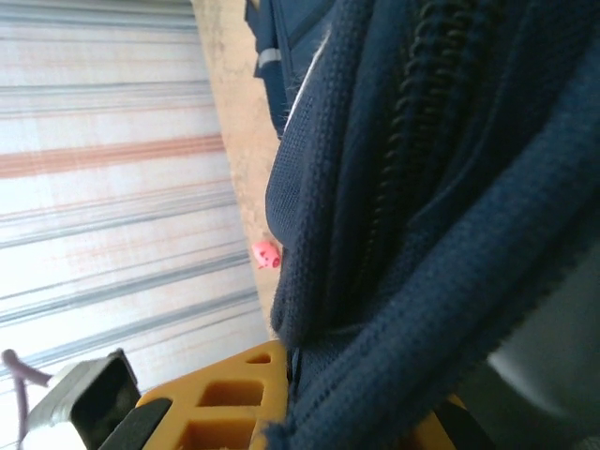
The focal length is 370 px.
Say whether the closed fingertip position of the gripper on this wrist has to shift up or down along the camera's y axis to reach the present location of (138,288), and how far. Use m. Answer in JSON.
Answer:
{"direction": "down", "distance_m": 0.078}

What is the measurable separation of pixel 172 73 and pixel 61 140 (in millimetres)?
220

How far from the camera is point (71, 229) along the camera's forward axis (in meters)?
0.585

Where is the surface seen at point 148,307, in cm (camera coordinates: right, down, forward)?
(-25.6, 14.6, 63.2)

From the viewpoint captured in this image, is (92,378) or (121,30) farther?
(121,30)

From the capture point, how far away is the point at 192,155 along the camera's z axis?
2.228ft

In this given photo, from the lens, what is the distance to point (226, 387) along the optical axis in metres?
0.071

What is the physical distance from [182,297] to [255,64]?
413 mm

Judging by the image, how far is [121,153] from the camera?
62.4 cm

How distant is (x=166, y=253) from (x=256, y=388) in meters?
0.621

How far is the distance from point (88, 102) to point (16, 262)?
274 millimetres

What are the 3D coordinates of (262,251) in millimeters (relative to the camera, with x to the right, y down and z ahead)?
(-51, 41, 529)

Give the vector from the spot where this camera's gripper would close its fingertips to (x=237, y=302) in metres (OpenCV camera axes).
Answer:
(-0.115, 0.117, 0.607)

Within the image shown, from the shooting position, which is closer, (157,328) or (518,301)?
(518,301)

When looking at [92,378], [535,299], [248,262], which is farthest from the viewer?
[248,262]

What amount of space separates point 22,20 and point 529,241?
2.445 feet

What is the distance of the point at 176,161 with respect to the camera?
0.666m

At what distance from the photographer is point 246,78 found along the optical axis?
20.07 inches

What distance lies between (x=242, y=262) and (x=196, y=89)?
334 mm

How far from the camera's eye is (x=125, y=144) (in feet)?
2.059

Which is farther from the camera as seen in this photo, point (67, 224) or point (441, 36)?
point (67, 224)

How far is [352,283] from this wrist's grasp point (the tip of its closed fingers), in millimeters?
41

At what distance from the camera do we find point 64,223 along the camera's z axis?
0.580m

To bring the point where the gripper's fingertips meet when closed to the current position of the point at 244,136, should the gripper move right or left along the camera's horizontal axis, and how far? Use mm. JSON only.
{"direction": "left", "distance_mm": 82}

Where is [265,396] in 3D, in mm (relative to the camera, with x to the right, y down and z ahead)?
(-6, 30, 64)

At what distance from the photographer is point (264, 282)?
0.609 metres

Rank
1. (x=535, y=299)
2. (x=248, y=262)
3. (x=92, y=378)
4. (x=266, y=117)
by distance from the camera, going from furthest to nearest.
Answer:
1. (x=248, y=262)
2. (x=266, y=117)
3. (x=92, y=378)
4. (x=535, y=299)
